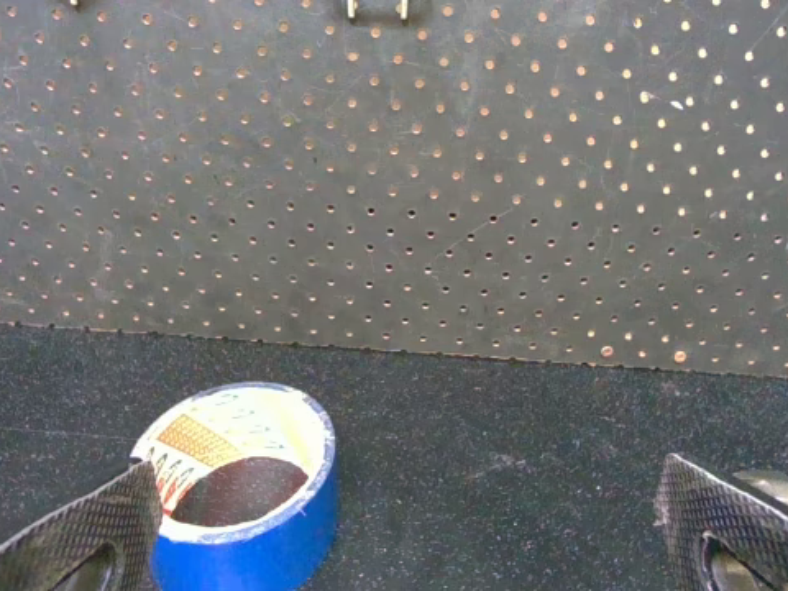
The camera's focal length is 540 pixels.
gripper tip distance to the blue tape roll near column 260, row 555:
14 centimetres.
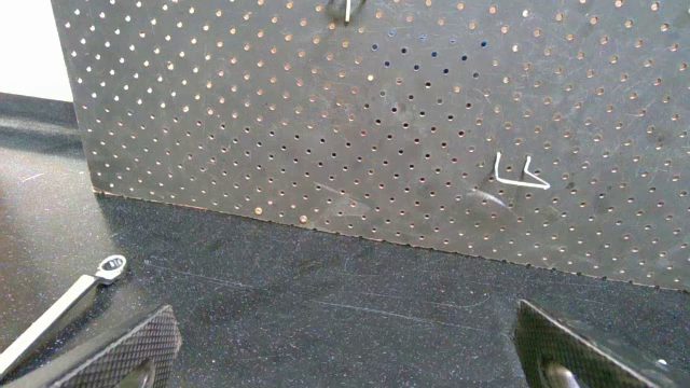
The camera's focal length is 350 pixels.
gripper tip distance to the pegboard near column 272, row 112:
28 centimetres.
